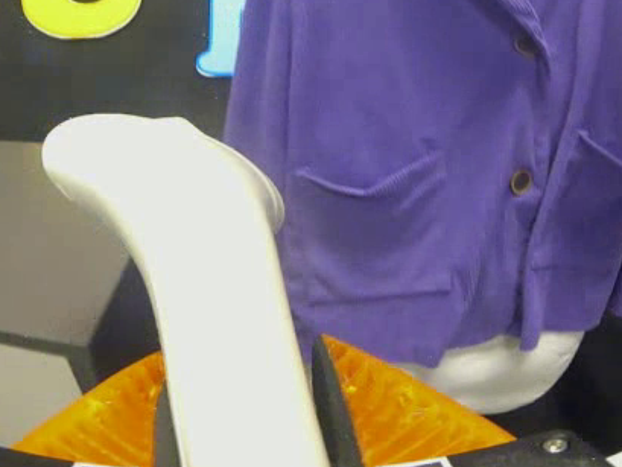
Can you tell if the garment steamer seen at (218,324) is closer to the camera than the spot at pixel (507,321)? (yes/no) yes
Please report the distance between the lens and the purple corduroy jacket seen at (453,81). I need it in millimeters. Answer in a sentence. The distance between the lens and the purple corduroy jacket seen at (453,81) is 379 millimeters.
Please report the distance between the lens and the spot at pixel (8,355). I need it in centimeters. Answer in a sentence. Looking through the camera, the spot at pixel (8,355) is about 25.9 centimeters away.
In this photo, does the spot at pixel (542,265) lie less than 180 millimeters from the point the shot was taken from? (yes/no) no
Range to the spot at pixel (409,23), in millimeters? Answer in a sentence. Relative to the camera, the spot at pixel (409,23) sits at a depth of 357 millimeters.
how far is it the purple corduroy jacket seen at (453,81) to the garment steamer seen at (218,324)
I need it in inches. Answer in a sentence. The purple corduroy jacket seen at (453,81) and the garment steamer seen at (218,324) are 13.2 inches apart.
